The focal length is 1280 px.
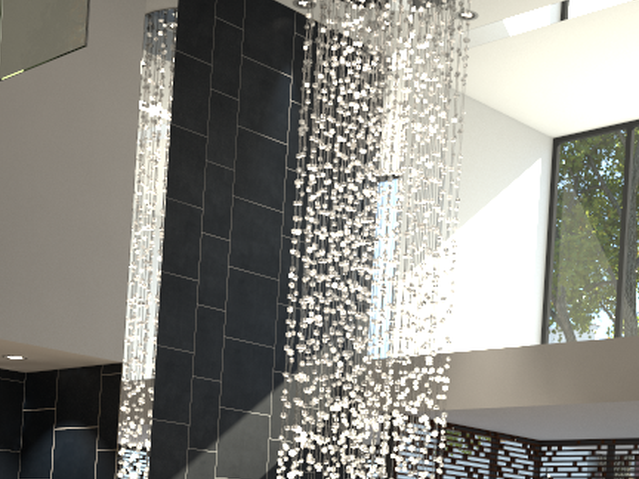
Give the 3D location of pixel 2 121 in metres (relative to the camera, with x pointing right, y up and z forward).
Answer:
(-2.13, 0.75, 9.06)

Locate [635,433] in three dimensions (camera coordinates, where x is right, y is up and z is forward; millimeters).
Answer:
(2953, -1782, 11819)

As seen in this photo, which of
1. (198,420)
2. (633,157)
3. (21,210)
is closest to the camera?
(21,210)

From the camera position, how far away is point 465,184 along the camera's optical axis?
41.5ft

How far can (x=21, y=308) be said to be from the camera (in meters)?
8.92

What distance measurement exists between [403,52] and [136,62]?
113 inches

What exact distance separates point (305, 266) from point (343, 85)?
88.8 inches

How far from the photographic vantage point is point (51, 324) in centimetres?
907

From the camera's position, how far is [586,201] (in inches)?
524

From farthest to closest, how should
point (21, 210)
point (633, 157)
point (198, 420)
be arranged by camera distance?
point (633, 157) > point (198, 420) > point (21, 210)

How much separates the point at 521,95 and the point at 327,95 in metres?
2.73

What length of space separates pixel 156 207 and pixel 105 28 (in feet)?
4.19

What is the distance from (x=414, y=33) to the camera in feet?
37.8

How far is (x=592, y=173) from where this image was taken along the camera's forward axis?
13.4m

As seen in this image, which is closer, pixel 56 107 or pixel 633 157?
pixel 56 107

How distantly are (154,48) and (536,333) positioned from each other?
204 inches

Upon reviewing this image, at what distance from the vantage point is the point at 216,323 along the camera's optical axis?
10158 millimetres

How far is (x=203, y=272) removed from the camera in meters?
10.1

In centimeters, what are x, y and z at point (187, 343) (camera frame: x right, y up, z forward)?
(-102, -80, 992)

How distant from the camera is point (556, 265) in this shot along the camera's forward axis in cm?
1339

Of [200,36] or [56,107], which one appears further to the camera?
[200,36]

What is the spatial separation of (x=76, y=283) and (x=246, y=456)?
2014 millimetres
